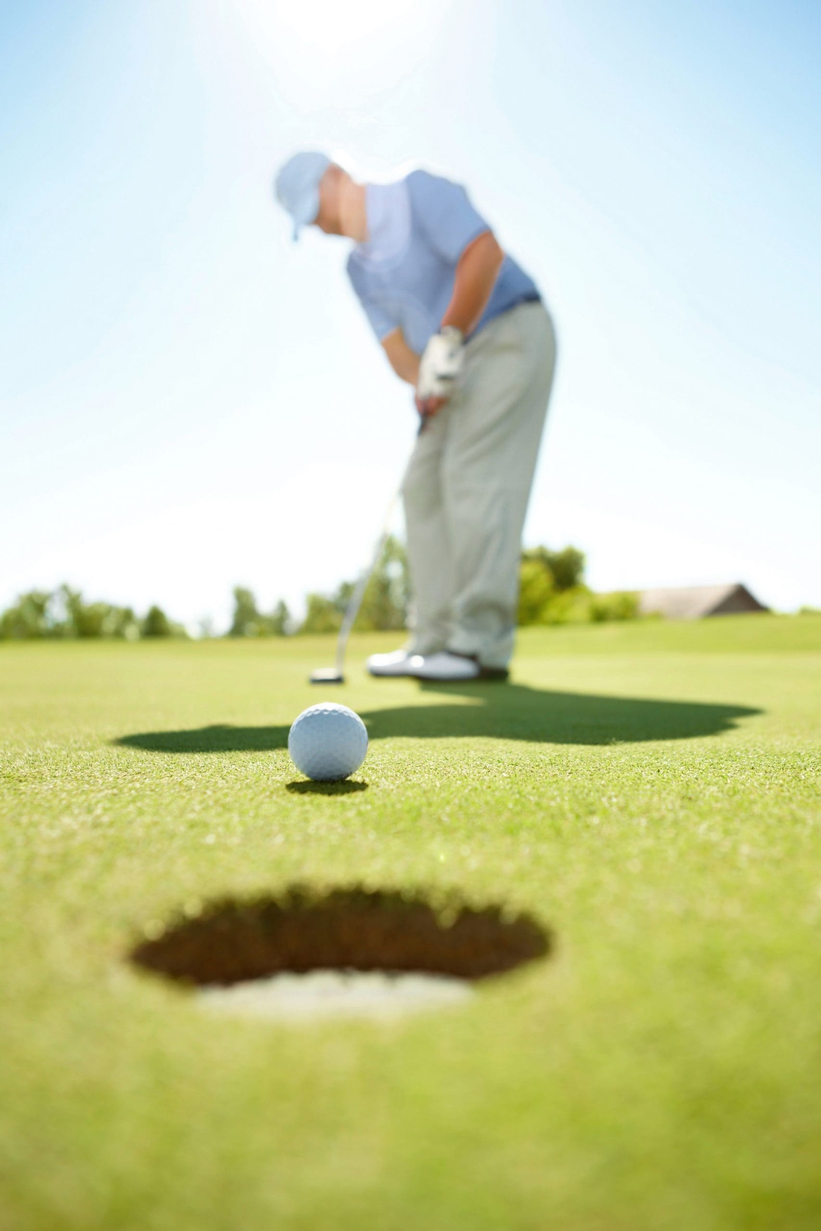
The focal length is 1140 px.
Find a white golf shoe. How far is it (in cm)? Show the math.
Position in the image: (452, 667)
Opposite edges: (409, 665), (506, 672)
Span in the image = √((506 - 409)² + (672 - 665)²) = 97 px
Real span ≈ 26.5 cm
Distance from the camera = focal length · real span / span in the image = 1140 · 26.5 / 97 = 311.4 cm
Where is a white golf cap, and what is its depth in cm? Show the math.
Position in the image: (300, 186)
Opposite edges: (294, 238), (308, 150)
Span in the image = √((308 - 294)² + (238 - 150)²) = 89 px
Real span ≈ 24.1 cm
Distance from the camera = focal length · real span / span in the image = 1140 · 24.1 / 89 = 308.7 cm
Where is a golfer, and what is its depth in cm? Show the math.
Position in the image: (457, 399)
Opposite edges: (405, 177), (498, 676)
Span in the image = √((498 - 405)² + (676 - 177)²) = 508 px
Real span ≈ 138.3 cm
Distance from the camera = focal length · real span / span in the image = 1140 · 138.3 / 508 = 310.4 cm
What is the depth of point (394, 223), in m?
3.02
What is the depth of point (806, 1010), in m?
1.12
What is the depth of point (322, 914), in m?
1.26
